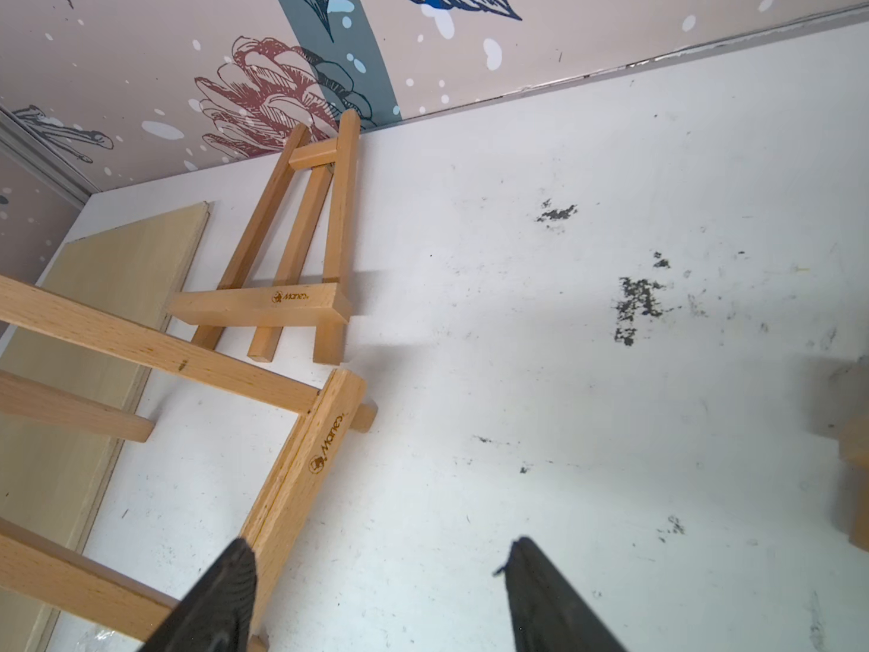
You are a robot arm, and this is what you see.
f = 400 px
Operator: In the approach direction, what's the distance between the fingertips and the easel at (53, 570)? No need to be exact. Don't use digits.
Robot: six centimetres
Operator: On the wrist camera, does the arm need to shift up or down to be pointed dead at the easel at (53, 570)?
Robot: down
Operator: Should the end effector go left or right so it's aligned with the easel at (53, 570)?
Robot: left
